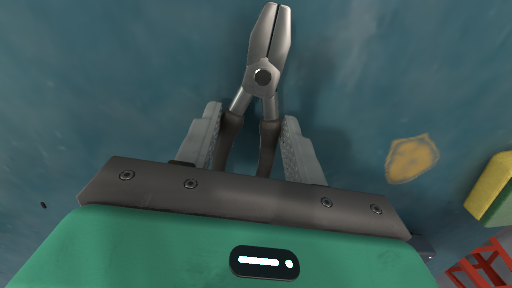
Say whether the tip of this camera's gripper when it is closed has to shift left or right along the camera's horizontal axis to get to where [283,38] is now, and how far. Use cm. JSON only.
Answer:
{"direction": "right", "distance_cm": 1.9}

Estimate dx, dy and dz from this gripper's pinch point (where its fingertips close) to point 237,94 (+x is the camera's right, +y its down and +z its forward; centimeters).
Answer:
(-0.9, -1.5, -2.3)

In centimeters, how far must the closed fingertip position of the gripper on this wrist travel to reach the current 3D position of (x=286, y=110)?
3.9

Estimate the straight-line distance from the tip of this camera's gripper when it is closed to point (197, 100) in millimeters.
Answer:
53

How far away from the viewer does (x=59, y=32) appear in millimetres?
147

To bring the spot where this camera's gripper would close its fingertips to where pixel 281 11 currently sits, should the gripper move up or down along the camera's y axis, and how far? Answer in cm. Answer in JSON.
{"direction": "up", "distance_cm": 5.2}

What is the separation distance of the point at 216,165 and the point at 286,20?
11.8 cm

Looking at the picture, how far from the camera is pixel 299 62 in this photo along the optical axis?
16.1cm

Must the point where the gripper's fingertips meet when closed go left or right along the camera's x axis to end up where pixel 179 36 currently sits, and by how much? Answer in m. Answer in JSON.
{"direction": "left", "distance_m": 0.052}

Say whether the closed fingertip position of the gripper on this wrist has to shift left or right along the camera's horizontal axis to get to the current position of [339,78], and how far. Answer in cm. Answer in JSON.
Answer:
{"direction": "right", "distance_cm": 7.2}

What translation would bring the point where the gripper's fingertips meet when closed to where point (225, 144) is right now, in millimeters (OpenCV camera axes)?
(-21, 20, -2)

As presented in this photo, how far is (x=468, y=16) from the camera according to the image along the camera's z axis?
0.14 m

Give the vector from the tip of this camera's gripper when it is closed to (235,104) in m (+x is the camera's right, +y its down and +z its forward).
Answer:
(-0.011, -0.008, -0.019)

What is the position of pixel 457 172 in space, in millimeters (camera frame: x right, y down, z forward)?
(230, 33, 233)

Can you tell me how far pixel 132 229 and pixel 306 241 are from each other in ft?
0.16

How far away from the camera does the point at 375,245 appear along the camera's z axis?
0.216 feet

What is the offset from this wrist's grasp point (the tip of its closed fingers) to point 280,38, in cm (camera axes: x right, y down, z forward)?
(1.8, -4.2, -4.5)

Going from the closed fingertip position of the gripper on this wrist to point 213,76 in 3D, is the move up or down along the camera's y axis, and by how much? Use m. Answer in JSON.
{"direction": "up", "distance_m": 0.036}

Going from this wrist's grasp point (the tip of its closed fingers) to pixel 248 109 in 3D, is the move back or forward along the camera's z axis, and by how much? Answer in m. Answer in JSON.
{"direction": "forward", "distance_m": 0.021}
